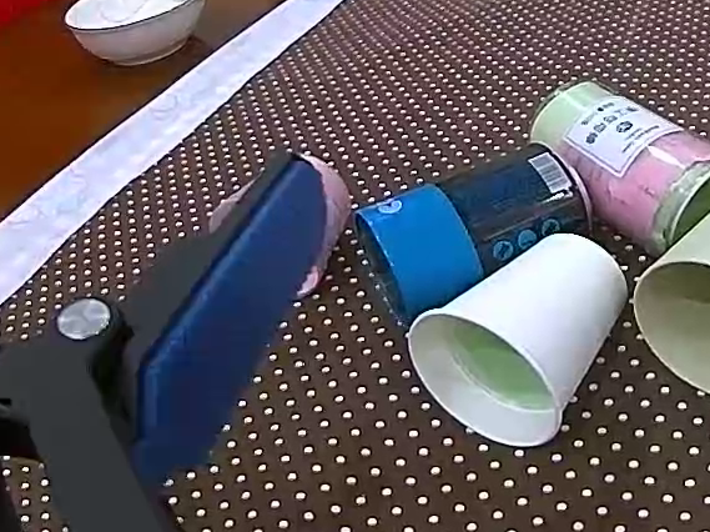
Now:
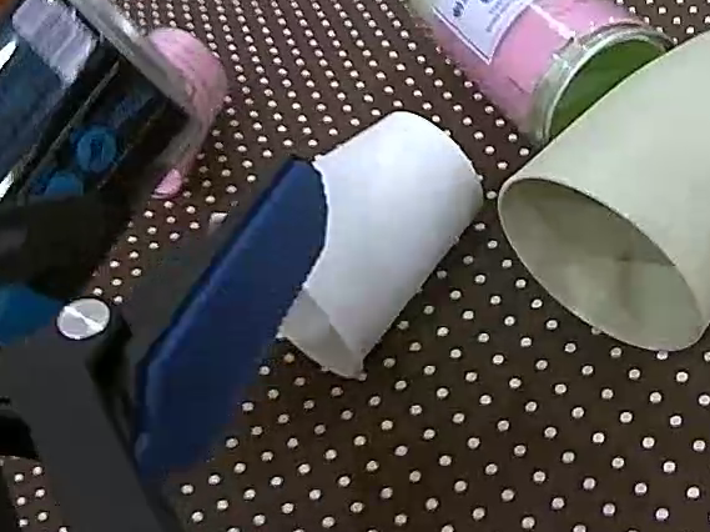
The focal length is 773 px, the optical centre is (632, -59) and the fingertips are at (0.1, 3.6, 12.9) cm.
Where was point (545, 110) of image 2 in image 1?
[669, 220]
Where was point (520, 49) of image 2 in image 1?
[646, 172]
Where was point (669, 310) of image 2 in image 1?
out of view
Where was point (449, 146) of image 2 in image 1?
[599, 251]
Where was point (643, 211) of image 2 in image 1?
out of view
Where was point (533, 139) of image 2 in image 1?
[652, 245]
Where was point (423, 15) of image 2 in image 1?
[543, 153]
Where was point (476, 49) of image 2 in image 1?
[608, 168]
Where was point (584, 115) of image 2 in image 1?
[701, 221]
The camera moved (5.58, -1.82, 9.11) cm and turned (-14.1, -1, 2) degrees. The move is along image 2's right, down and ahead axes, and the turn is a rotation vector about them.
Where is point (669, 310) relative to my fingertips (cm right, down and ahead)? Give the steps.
Same point in image 1: out of view, so can't triangulate
Estimated depth ~ 24.7 cm
Right of the camera ~ 1.3 cm
Down from the camera ~ 12.8 cm
Offset = (right, down, depth) - fingertips = (1.3, 12.8, 24.7) - (0.1, 3.6, 12.9) = (1.2, 9.2, 11.8) cm
Is that point where the fingertips would close? no
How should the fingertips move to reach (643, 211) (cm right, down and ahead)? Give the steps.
Same point in image 1: out of view, so can't triangulate
Estimated depth ~ 20.8 cm
Right of the camera ~ 0.3 cm
Down from the camera ~ 7.6 cm
Offset = (right, down, depth) - fingertips = (0.3, 7.6, 20.8) - (0.1, 3.6, 12.9) = (0.2, 4.0, 7.9) cm
Is that point where the fingertips would close? no
